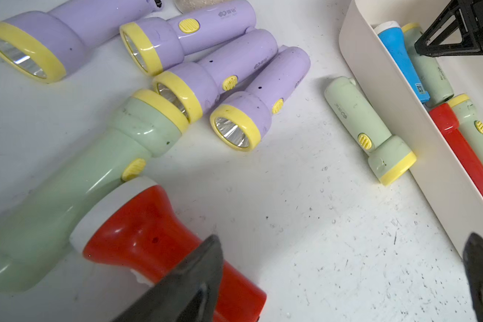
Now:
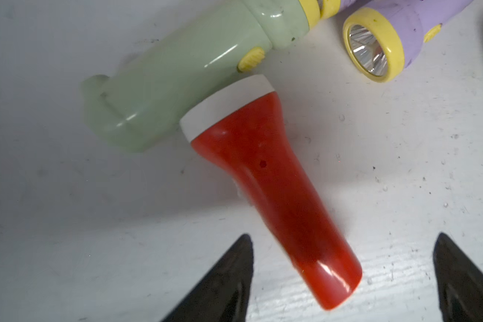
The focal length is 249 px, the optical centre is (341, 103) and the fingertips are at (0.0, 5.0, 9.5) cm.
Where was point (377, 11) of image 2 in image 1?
[227, 104]
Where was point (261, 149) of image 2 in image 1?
[150, 229]
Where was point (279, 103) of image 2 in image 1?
[164, 192]
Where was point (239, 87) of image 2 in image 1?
[120, 190]
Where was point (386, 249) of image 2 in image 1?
[295, 279]
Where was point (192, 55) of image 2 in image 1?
[74, 185]
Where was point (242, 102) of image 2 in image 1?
[125, 200]
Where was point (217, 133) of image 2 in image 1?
[107, 234]
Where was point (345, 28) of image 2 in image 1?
[212, 123]
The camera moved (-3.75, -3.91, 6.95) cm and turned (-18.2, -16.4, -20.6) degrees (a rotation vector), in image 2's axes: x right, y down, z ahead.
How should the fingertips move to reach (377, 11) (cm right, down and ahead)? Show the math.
Same point in image 1: (227, 104)
Lens distortion: small
With the camera's turn undone = (227, 104) rotated by (18.2, 16.4, 20.6) degrees = (320, -1)
Shift in x = 320 - 377 = -57 px
Pixels from centre = 320 - 341 = -21 px
Depth = (focal length * move right - pixels from centre * move ahead) / shift = (249 * (-3.75) - (-21) * 6.95) / (-57) = (-933.75 - (-145.95)) / (-57) = -787.8 / (-57) = 13.8 cm
Right of the camera ~ 2.0 cm
Down from the camera ~ -4.8 cm
From the fingertips = (right, down, depth) - fingertips = (2.0, -4.8, 13.8) - (0.0, 5.0, 9.5) = (2.0, -9.8, 4.3) cm
Between the fingers? no
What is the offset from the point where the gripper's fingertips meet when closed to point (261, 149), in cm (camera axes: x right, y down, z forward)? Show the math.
Same point in image 1: (150, 229)
Lens distortion: small, but non-square pixels can throw off triangulation
Depth by eye ~ 11.7 cm
Right of the camera ~ -3.8 cm
Down from the camera ~ 2.0 cm
From the fingertips = (right, down, depth) - fingertips = (-3.8, 2.0, 11.7) - (0.0, 5.0, 9.5) = (-3.8, -3.0, 2.2) cm
Between the fingers? no
